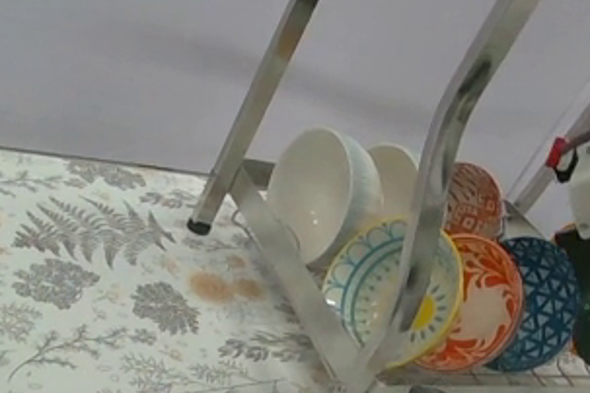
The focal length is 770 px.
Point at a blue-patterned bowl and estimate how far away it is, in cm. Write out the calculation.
Position in the image: (550, 285)
Endpoints: (530, 368), (546, 241)
Size in pixels = √((546 − 530)² + (368 − 241)²) = 128 px
Actual size ≈ 10.6 cm
Depth = focal length × actual size ÷ size in pixels = 770 × 10.6 ÷ 128 = 63.8 cm
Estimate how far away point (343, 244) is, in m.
0.616
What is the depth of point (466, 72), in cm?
41.9
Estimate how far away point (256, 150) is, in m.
0.854
